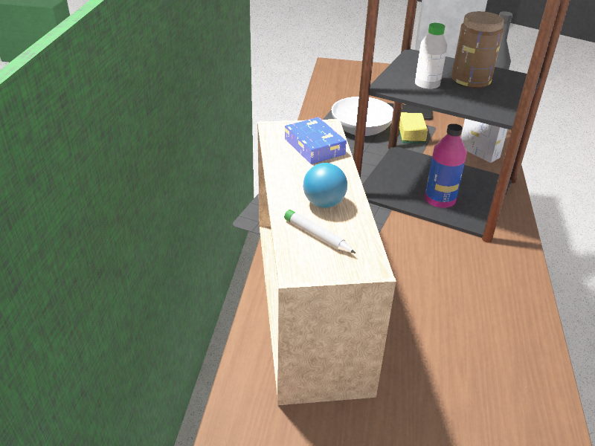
For the ball at 325,185 versus the sponge at 413,128, the deeper object is the sponge.
The segment joining the sponge at 413,128 and the ball at 325,185 has a length of 74.1 centimeters.
In this image, the depth of the marker at 317,231 is roughly 85.7 centimeters.
Seen from the camera, the bottle at 431,57 lies at a depth of 118.4 centimeters.
Measured in 3D, the distance from the bottle at 431,57 to the marker at 317,231 is 51.9 centimeters.
